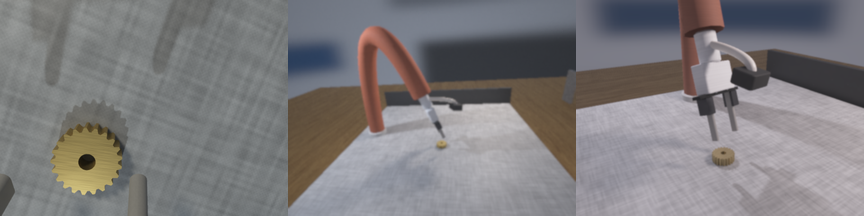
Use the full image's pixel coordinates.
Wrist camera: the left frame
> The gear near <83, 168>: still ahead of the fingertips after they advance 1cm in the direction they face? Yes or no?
Yes.
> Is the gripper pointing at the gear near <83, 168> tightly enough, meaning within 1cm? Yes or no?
No.
